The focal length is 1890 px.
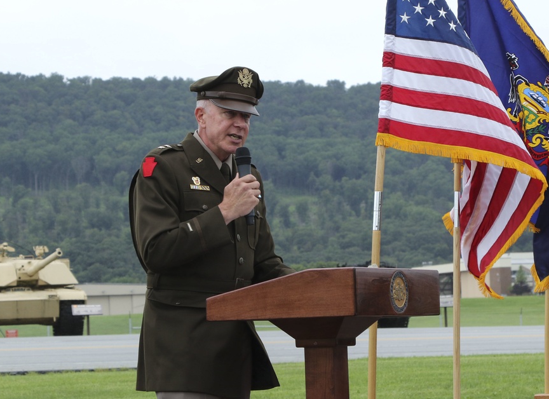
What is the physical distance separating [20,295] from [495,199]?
4038 centimetres

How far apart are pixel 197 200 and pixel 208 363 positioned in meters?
0.64

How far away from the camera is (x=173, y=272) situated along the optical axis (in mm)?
6818

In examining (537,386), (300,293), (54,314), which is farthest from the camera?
(54,314)

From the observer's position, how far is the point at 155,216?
6.65 meters

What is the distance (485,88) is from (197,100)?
4752mm

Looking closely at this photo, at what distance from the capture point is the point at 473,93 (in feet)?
37.3

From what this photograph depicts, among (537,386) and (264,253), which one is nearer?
(264,253)

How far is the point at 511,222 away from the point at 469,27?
1744 millimetres

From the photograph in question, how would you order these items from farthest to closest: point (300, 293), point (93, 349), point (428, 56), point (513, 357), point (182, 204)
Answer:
point (93, 349), point (513, 357), point (428, 56), point (182, 204), point (300, 293)

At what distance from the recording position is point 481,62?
1181 cm

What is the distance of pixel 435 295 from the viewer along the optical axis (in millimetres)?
6611

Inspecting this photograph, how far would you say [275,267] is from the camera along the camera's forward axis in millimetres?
7553

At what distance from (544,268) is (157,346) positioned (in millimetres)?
6839

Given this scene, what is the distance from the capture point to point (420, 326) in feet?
205

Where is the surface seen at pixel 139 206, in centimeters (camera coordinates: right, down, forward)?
(-48, 3, 673)

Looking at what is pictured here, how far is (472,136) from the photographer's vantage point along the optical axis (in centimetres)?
1124

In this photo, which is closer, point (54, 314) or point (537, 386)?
point (537, 386)

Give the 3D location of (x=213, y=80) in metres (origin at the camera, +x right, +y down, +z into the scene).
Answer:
(-0.23, -0.44, 6.98)

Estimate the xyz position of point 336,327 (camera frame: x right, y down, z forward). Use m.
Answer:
(0.20, 0.41, 6.10)

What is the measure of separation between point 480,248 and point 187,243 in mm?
5996

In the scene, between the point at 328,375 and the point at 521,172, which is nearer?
the point at 328,375

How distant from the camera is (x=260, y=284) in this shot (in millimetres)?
6013
